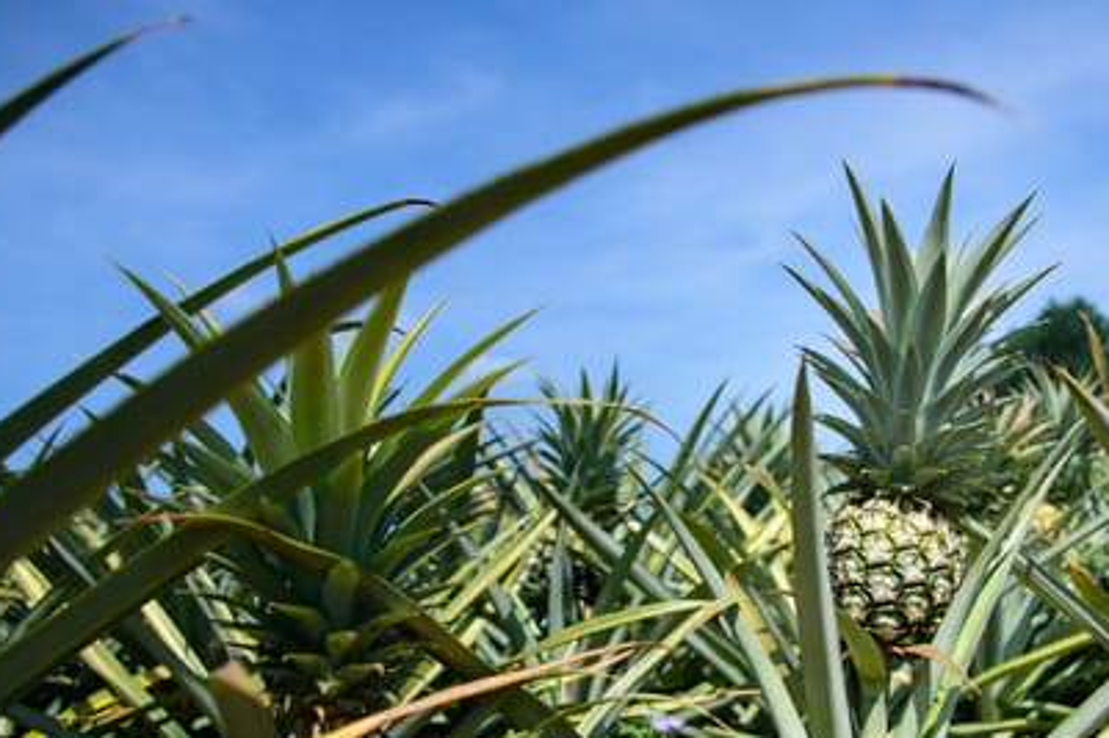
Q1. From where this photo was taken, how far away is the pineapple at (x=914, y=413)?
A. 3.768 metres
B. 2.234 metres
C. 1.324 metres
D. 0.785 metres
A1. D.

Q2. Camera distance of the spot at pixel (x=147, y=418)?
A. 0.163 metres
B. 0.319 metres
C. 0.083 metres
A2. B.

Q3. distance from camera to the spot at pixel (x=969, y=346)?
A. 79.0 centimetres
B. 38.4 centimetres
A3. A.

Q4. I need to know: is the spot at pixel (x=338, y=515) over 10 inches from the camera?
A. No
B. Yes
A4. B.

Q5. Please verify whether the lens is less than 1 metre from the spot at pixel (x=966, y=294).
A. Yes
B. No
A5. A.

